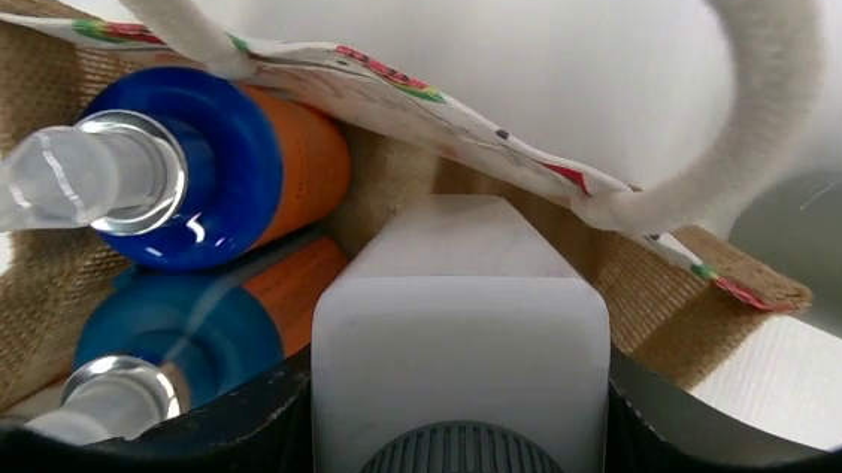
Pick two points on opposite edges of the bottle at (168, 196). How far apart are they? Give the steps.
Real size ≈ 5.4 cm
Opposite edges: (151, 266), (199, 71)
Size in pixels = √((199 − 151)² + (266 − 71)²) = 201 px
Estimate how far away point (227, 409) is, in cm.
8.3
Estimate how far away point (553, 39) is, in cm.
28.5
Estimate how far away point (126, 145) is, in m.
0.121
